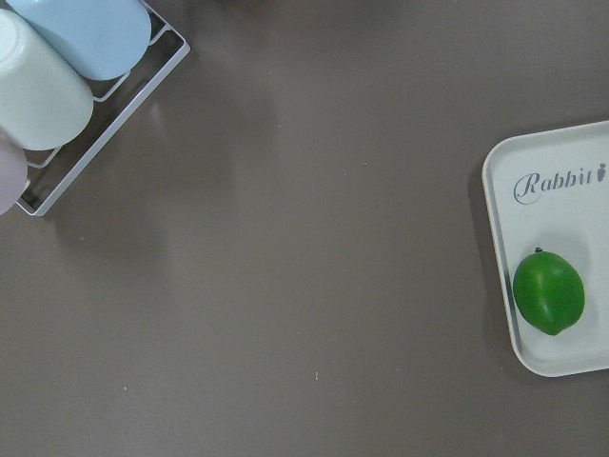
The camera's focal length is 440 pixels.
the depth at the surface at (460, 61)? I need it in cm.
I'd estimate 41.7 cm.
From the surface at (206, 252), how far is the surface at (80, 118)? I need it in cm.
Looks like 15.8 cm.
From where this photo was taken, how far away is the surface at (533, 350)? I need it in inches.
It's 16.1 in away.
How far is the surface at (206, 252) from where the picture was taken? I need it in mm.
428 mm.
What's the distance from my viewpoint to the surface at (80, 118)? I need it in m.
Close to 0.347 m.
